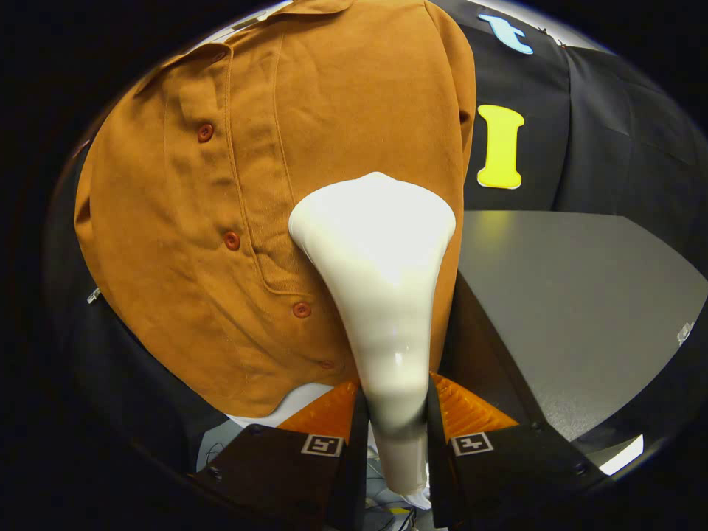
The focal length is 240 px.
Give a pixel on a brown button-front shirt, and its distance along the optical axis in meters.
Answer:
(245,184), 0.144 meters

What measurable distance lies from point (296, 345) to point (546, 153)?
938 mm

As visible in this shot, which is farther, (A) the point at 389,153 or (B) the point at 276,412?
(B) the point at 276,412

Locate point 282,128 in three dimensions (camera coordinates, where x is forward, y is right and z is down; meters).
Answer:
(0.128, -0.051, -0.100)

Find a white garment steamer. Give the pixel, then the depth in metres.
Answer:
(382, 273), 0.117 metres

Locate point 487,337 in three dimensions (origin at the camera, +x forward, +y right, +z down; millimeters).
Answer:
(142, 91, 57)

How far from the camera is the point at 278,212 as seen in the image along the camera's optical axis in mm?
157

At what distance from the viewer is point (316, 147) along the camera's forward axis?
137mm

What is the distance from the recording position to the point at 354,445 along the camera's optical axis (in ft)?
0.22

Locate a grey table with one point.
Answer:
(585, 310)

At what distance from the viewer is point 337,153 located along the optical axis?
0.14 meters

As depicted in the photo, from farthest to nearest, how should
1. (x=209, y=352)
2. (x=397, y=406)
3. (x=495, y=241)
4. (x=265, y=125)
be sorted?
(x=495, y=241), (x=209, y=352), (x=265, y=125), (x=397, y=406)

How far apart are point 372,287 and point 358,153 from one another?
3.89 inches

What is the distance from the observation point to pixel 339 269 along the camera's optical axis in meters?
0.13

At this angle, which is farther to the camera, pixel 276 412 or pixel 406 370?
pixel 276 412

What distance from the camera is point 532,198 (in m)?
0.65

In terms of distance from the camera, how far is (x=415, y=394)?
10.3cm

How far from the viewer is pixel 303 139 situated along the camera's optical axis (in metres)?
0.13

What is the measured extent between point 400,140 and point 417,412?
7.27 inches

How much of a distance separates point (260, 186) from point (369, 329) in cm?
12.3
